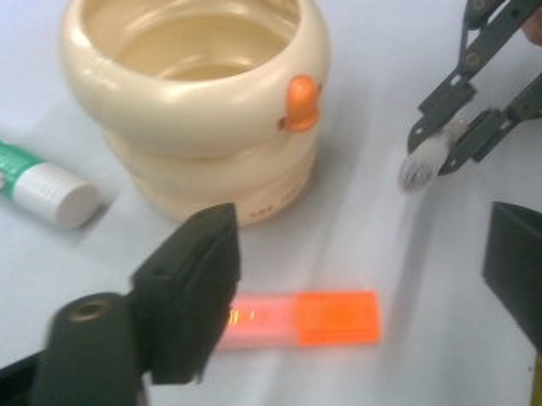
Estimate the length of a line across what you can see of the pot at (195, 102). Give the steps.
True size ≈ 8.2 cm
Edges: (88, 113), (319, 113)
Size in the image = 319 - 88 = 231 px
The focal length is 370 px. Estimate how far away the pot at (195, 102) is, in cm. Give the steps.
Depth = focal length · true size / size in the image = 370 · 8.2 / 231 = 13.1 cm
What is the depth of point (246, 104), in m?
0.125
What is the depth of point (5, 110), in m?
0.219
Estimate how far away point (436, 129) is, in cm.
16.8
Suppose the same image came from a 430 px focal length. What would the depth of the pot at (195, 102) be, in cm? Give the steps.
Depth = focal length · true size / size in the image = 430 · 8.2 / 231 = 15.3 cm
